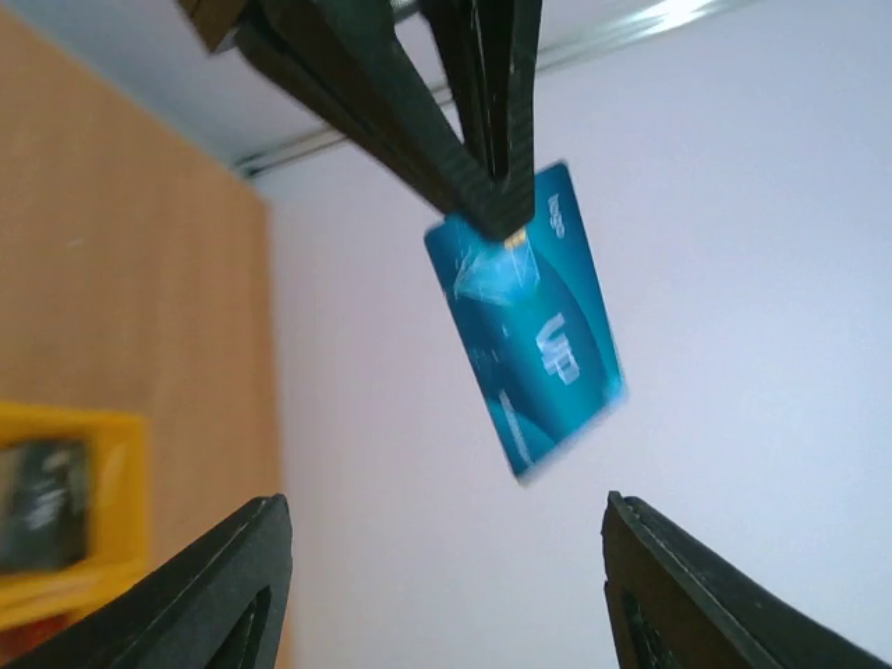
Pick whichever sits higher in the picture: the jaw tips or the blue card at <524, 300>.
the blue card at <524, 300>
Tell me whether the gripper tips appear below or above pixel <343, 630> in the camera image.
above
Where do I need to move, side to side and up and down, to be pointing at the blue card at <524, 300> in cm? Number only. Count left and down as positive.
[-2.3, -0.9]
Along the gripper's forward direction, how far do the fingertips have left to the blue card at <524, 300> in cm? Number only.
7.9
